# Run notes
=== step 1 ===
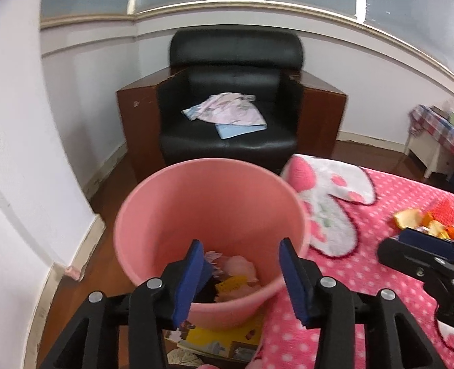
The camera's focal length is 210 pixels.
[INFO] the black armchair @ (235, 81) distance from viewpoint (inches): 42.0
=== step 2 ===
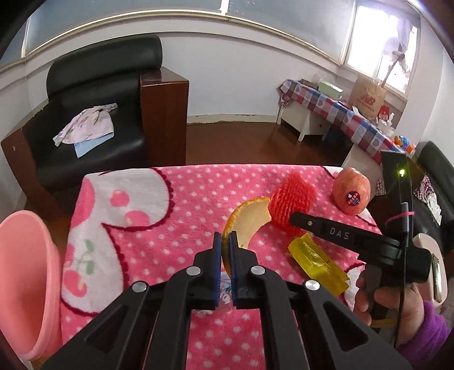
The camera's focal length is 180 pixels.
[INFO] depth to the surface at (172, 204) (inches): 8.9
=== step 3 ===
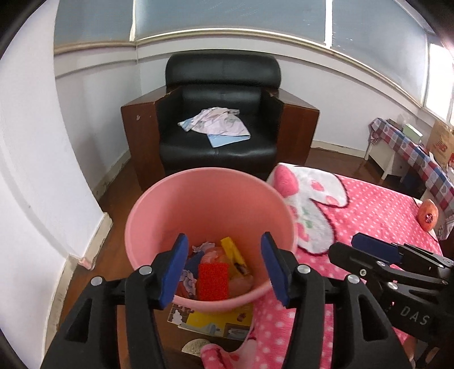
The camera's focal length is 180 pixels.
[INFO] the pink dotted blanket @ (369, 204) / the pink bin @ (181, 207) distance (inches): 15.5
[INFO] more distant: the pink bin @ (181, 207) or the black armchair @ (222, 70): black armchair
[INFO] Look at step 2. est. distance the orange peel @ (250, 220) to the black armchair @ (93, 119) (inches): 33.3
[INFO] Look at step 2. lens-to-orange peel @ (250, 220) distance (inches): 5.6
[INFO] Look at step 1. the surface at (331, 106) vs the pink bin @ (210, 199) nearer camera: pink bin @ (210, 199)
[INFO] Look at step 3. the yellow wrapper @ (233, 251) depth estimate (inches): 13.8
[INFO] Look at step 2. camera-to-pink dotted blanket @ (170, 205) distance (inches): 8.8
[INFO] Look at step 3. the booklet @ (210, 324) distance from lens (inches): 11.7
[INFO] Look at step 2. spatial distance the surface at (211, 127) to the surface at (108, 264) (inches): 58.1
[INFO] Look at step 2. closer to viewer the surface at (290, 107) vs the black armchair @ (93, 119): black armchair @ (93, 119)
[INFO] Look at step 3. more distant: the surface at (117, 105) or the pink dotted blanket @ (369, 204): surface at (117, 105)
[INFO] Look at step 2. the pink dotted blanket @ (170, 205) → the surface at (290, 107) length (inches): 68.9
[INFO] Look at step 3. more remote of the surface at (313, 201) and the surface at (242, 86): surface at (242, 86)
